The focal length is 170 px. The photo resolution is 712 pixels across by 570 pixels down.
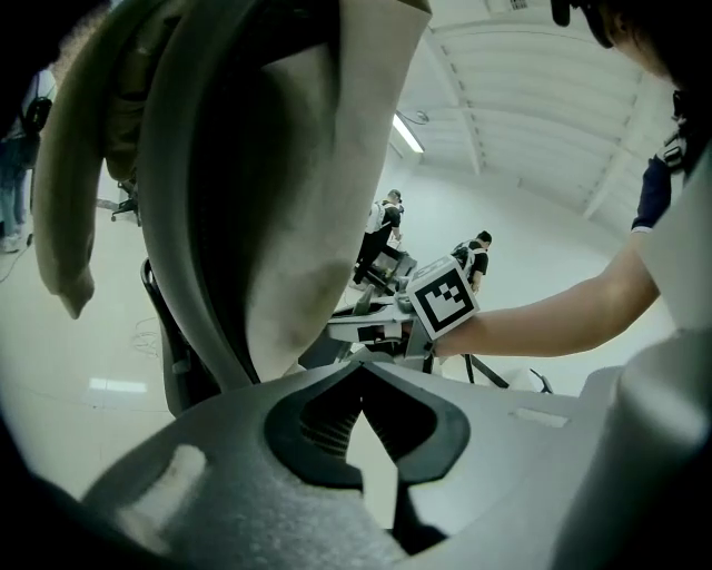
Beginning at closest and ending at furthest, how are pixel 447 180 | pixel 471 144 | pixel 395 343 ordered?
1. pixel 395 343
2. pixel 471 144
3. pixel 447 180

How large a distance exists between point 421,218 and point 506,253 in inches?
60.40

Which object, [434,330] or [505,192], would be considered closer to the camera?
[434,330]

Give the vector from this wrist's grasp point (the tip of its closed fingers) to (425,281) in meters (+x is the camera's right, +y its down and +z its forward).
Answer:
(0.061, -0.053, 0.057)

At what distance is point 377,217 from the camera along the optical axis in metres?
2.163

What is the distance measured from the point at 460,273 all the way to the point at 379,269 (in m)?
2.843

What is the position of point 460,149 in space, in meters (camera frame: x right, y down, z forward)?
(1.670, -2.170, 2.101)

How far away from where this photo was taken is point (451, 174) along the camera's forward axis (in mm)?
2531

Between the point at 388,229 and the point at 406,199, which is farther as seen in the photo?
the point at 406,199

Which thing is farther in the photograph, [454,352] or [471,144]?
[471,144]

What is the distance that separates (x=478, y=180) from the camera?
2.208 meters

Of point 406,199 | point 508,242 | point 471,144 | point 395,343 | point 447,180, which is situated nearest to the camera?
point 395,343

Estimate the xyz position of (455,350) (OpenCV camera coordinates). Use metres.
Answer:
(0.119, 0.086, 0.182)

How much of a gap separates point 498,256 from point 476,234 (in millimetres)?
479

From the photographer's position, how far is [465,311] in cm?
16.3

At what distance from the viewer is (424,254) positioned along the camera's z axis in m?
2.757

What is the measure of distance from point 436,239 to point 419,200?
34.25 inches

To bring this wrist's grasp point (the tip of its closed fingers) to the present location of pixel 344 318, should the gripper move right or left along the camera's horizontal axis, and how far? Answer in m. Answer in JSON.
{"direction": "left", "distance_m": 0.027}

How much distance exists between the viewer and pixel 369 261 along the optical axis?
2.493 metres

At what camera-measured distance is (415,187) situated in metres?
2.968

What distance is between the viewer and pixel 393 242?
319.3 cm

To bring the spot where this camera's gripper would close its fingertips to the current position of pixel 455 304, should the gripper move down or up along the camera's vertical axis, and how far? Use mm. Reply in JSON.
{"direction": "up", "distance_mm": 28}

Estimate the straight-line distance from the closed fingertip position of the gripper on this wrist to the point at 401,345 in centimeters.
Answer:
10.5

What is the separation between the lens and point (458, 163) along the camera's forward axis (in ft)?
7.925

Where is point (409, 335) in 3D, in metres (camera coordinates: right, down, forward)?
(0.058, 0.062, 0.181)

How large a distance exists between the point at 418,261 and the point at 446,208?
1036 mm

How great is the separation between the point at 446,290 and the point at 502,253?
2690 mm
